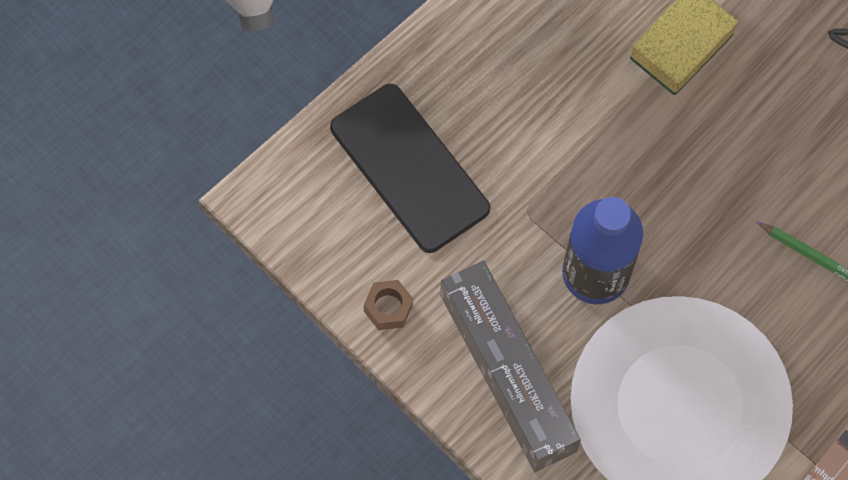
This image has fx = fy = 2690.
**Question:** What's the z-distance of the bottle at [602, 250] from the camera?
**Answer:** That's 2.30 m.

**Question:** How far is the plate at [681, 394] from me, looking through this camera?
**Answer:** 2.38 m or so.

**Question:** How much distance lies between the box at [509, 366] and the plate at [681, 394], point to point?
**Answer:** ~0.16 m

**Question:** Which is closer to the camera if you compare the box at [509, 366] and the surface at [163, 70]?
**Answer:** The box at [509, 366], by the look of it.

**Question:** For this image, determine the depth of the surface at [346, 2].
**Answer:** Close to 3.42 m.

